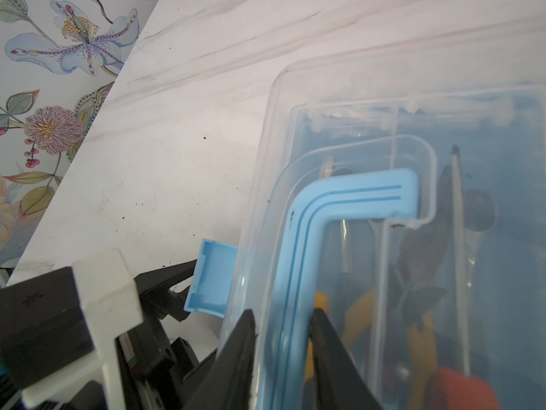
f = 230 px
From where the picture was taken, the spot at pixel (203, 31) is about 15.1 in away.
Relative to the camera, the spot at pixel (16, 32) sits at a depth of 15.4 in.
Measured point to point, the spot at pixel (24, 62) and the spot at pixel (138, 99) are 8.2 in apart.
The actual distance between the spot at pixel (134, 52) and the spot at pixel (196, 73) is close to 8.5 in.
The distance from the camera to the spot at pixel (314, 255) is 3.9 in.
